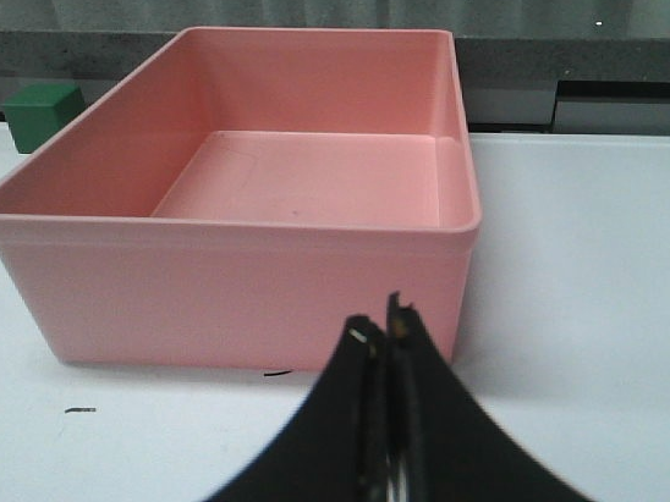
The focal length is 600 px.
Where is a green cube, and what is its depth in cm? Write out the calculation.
Position in the image: (38, 110)
Opposite edges: (11, 132), (70, 85)
Apparent size = √((70 - 11)² + (132 - 85)²) = 75 px
Physical size ≈ 6.6 cm
Distance = focal length · physical size / apparent size = 600 · 6.6 / 75 = 52.8 cm
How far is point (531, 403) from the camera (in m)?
0.31
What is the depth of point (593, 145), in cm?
56.8
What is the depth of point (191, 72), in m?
0.54
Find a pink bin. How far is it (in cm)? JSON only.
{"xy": [267, 181], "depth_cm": 50.3}
